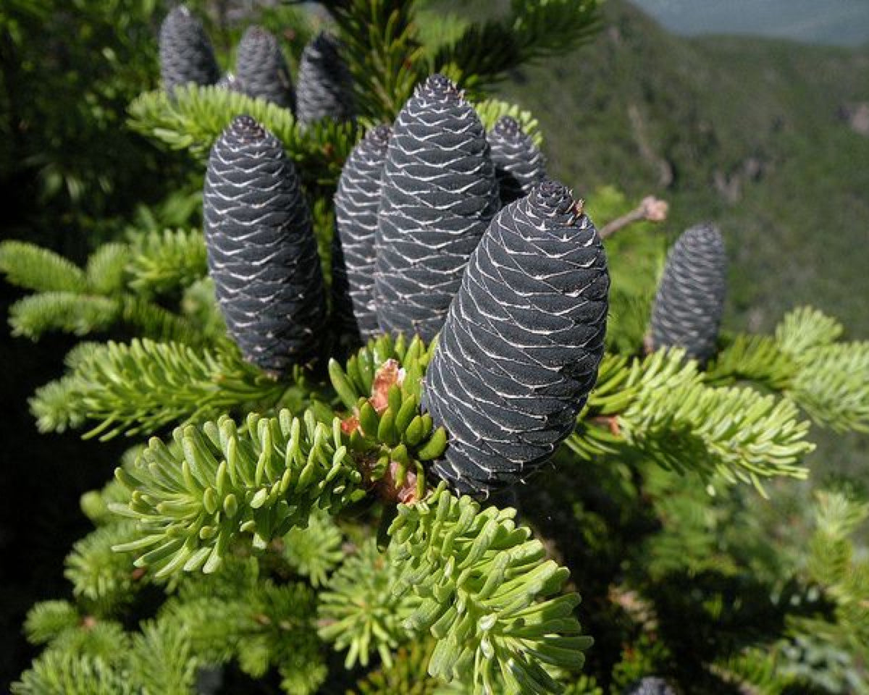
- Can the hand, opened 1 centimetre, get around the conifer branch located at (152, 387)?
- No
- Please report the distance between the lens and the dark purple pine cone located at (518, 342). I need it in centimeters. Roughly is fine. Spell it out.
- Seventeen centimetres
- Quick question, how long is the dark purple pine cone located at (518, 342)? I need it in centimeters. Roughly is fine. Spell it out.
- Six centimetres
